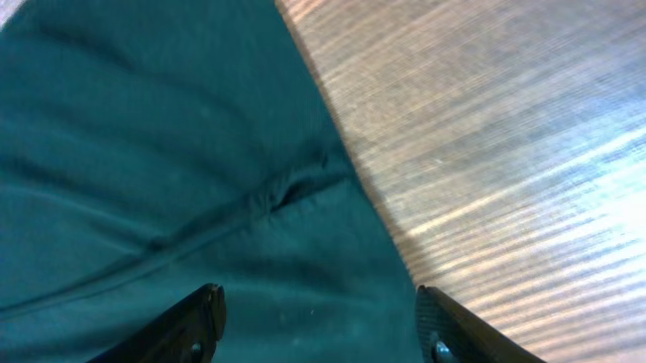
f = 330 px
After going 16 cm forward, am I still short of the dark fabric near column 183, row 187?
no
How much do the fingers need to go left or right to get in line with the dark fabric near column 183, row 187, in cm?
8 cm to the left
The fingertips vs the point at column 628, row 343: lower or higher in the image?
higher
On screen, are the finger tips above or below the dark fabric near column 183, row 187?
below
